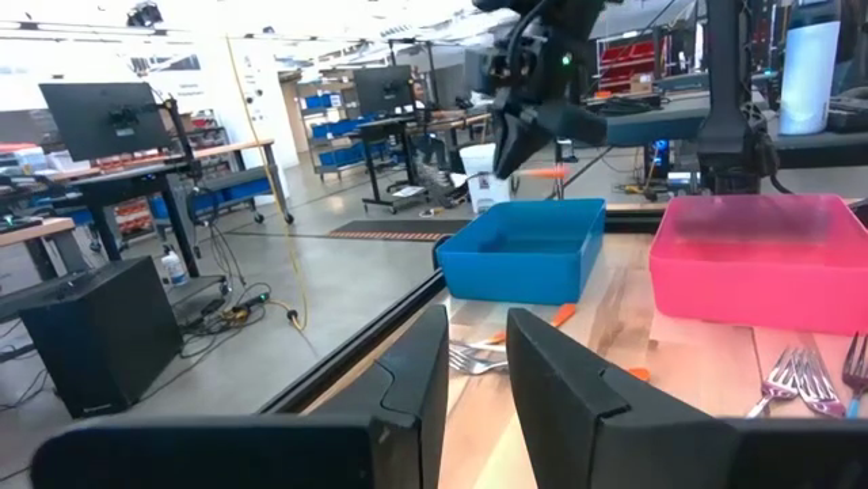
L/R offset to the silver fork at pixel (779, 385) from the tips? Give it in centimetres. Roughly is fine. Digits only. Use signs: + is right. 26
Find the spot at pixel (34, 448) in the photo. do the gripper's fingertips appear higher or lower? higher
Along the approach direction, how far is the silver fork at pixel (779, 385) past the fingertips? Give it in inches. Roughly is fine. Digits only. 7
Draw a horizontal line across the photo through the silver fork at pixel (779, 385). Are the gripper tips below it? no
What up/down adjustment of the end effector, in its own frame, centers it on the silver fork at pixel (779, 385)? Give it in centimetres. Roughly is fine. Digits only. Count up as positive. -16
